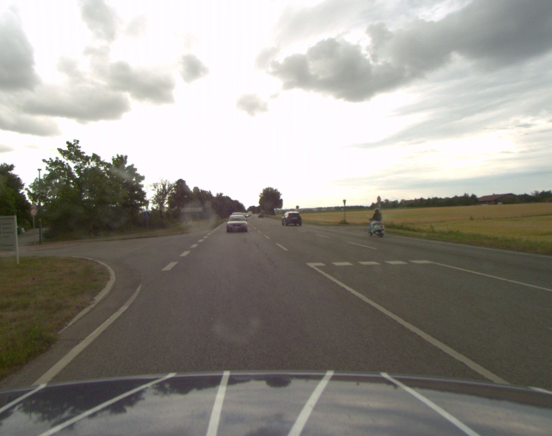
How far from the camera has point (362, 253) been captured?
1254 centimetres

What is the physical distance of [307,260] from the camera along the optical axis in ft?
35.0

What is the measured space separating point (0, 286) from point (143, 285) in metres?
3.46

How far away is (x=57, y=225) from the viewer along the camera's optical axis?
28464mm

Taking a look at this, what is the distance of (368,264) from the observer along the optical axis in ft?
32.9

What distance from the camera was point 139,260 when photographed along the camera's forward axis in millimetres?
11316

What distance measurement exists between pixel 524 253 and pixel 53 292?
1480 centimetres

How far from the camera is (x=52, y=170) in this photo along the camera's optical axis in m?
26.5

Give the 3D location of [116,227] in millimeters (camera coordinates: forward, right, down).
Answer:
(34128, -19319, 1159)

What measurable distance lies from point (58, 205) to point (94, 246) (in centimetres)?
1156

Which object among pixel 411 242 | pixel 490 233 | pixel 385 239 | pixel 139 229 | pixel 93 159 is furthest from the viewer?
pixel 139 229

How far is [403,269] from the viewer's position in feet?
30.1

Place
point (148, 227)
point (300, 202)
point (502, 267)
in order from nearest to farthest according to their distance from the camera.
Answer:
point (502, 267) < point (148, 227) < point (300, 202)

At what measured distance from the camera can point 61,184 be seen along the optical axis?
92.4 ft

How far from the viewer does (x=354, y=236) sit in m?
20.8

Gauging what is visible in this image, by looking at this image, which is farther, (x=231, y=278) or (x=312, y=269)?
(x=312, y=269)

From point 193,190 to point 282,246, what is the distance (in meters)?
53.0

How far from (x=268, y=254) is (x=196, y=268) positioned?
3573 mm

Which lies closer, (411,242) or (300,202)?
(411,242)

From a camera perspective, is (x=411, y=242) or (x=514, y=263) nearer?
(x=514, y=263)

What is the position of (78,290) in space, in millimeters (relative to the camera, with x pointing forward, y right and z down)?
(6132, -4382, 1602)

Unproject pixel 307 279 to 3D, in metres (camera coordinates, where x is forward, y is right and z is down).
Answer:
(7.75, 0.68, 1.52)

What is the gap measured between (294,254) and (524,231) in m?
17.3
